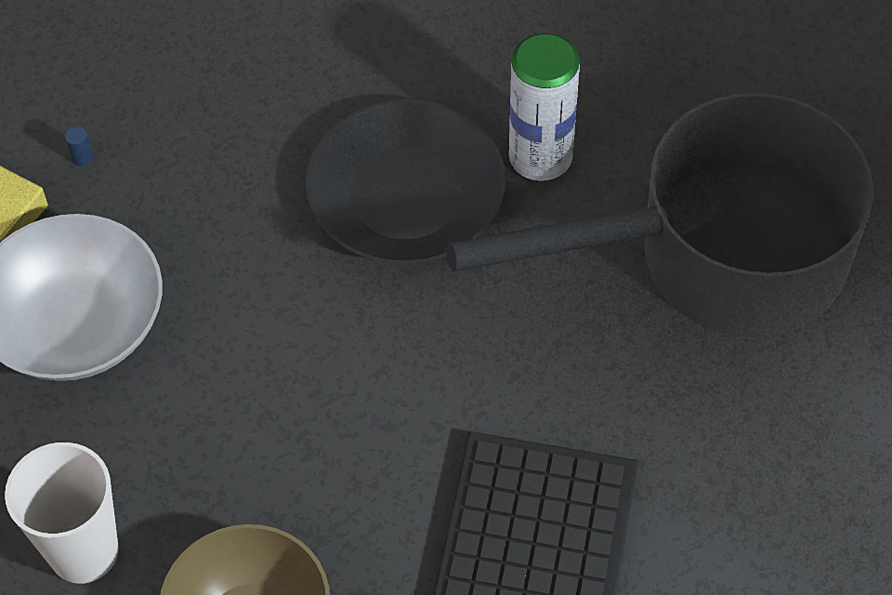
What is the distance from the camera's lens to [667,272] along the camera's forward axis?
151.4cm

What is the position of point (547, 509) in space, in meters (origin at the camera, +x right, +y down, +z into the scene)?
(0.075, 0.156, 1.433)

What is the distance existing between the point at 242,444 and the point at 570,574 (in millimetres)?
272

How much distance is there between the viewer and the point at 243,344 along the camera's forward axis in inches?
60.19

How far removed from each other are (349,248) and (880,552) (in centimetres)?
47.1

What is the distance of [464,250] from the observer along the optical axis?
1.425m

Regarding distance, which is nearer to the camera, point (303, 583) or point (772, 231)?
point (303, 583)

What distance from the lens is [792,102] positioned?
152.8cm

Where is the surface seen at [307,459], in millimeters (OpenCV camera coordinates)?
(-105, 123, 1476)

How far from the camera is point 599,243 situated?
1.463m

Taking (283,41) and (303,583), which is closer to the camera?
(303,583)

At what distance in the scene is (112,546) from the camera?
1408mm

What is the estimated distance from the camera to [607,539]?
142.0 cm

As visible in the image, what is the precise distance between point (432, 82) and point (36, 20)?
1.160 ft

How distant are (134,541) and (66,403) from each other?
132 millimetres

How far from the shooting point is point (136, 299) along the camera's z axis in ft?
5.040
